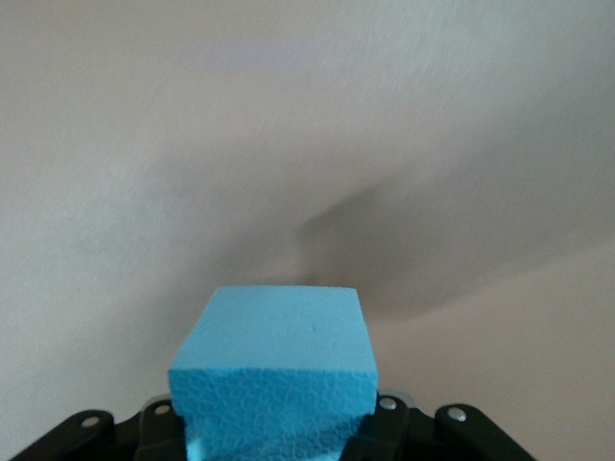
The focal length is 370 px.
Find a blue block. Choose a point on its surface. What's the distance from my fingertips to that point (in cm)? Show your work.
Where the fingertips would meet: at (285, 367), depth ≈ 16.4 cm
Blue block: at (274, 374), depth ≈ 10.1 cm
Forward = object depth - fingertip depth = 10.1 - 16.4 = -6.3 cm
Right of the fingertips ≈ 0.1 cm
Down from the fingertips ≈ -2.1 cm
Distance = √(forward² + right² + down²) = √((-6.3)² + 0.1² + (-2.1)²) = 6.6 cm
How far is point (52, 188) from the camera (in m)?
0.208
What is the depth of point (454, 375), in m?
0.229
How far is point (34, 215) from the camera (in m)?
0.214
